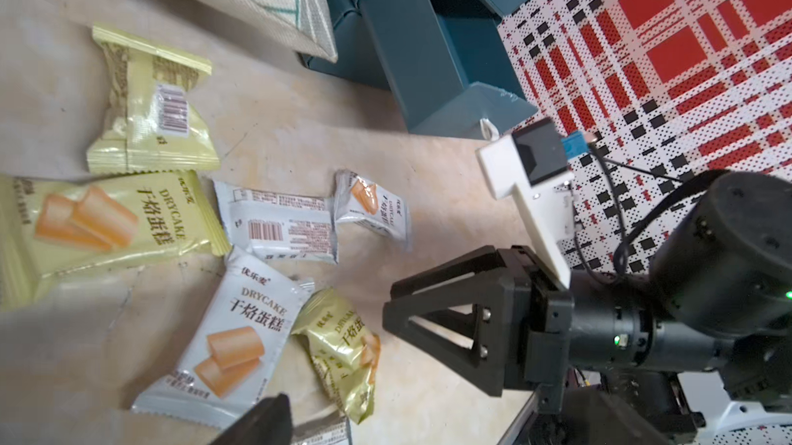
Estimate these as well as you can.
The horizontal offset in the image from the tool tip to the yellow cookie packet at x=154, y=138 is 14.9 cm left.
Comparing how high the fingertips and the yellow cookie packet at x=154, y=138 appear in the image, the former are lower.
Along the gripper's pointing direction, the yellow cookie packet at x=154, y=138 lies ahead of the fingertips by 11.4 cm.
